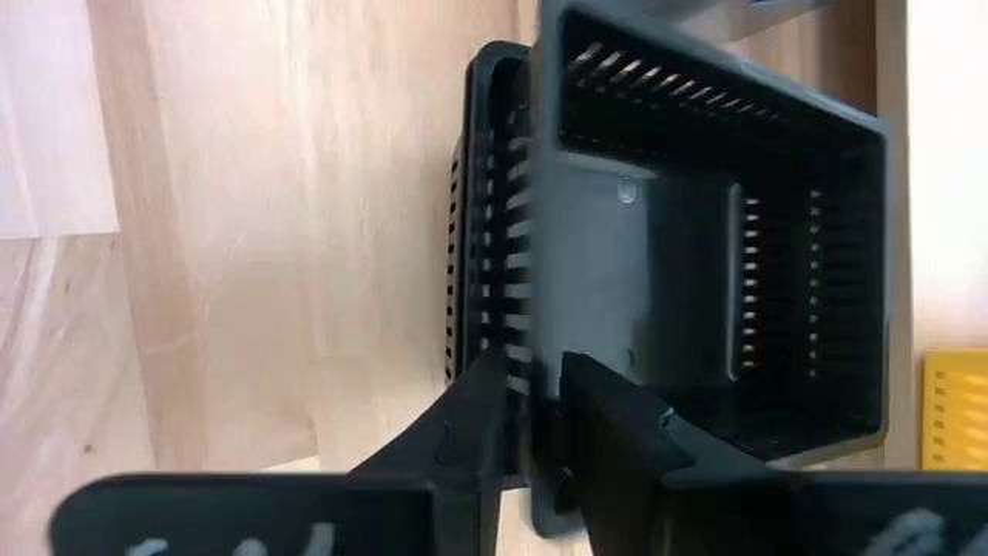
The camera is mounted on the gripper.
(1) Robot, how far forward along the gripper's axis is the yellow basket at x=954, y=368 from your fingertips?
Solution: 87 millimetres
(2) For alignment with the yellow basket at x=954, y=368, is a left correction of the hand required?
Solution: Nope
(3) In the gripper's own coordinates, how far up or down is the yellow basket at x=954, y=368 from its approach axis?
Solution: 53 millimetres down
